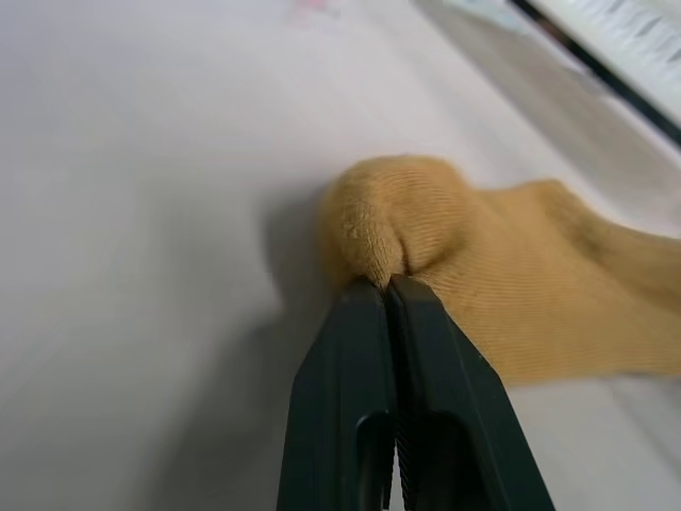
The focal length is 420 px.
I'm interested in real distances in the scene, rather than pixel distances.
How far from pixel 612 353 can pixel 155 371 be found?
143 millimetres

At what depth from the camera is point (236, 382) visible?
0.287ft

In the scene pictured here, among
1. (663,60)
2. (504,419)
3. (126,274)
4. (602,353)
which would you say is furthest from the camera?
(663,60)

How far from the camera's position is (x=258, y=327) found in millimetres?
97

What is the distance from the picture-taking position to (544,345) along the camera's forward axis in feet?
0.404

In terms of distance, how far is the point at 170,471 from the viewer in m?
0.074

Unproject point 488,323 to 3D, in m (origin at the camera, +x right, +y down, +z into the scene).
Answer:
(0.039, 0.017, 0.111)

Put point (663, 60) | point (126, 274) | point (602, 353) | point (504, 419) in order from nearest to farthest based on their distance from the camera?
point (504, 419) < point (126, 274) < point (602, 353) < point (663, 60)

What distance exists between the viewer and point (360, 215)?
98mm

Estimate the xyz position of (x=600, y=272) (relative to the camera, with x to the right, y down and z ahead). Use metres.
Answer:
(0.106, 0.005, 0.169)

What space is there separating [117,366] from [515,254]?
0.114 m

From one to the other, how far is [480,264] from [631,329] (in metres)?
0.084

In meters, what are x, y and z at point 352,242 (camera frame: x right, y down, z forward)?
(0.003, -0.004, 0.096)

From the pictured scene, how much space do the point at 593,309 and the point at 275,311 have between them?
0.116 meters

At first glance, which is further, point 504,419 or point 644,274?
point 644,274

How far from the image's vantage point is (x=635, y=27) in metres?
0.274

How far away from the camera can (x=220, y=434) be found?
8.0 centimetres

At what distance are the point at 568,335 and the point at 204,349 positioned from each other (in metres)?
0.111

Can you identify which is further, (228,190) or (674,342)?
(674,342)

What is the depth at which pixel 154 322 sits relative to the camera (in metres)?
0.088

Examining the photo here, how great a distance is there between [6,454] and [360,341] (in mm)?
60

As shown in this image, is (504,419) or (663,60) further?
(663,60)

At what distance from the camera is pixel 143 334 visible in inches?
3.37
